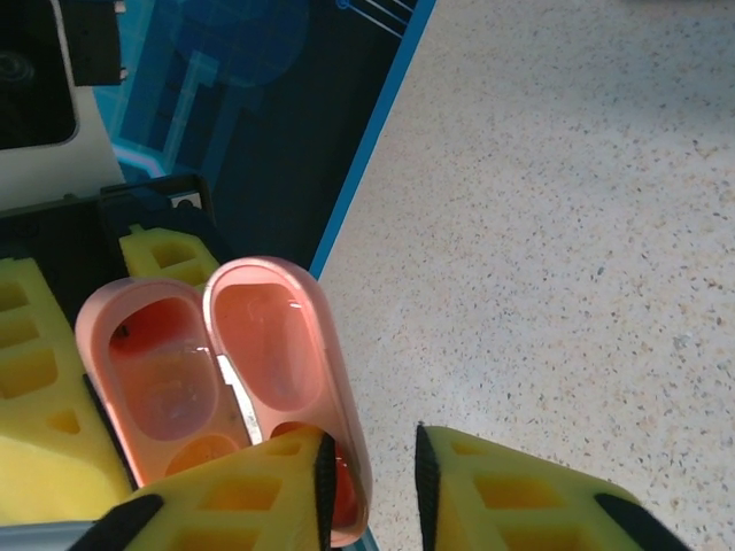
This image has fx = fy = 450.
I'd like the distance from the camera to the surface at (280, 229). around 0.683 m
need distance the surface at (280, 229) to the surface at (45, 524) around 0.610 m
What's the distance from my viewpoint to the surface at (45, 524)? around 0.091 m
Estimate how far from the lens the surface at (320, 93) is. around 0.629 m
is the surface at (364, 133) more distant from the lens than the surface at (153, 83) yes
Estimate depth: the surface at (474, 75). around 0.449 m
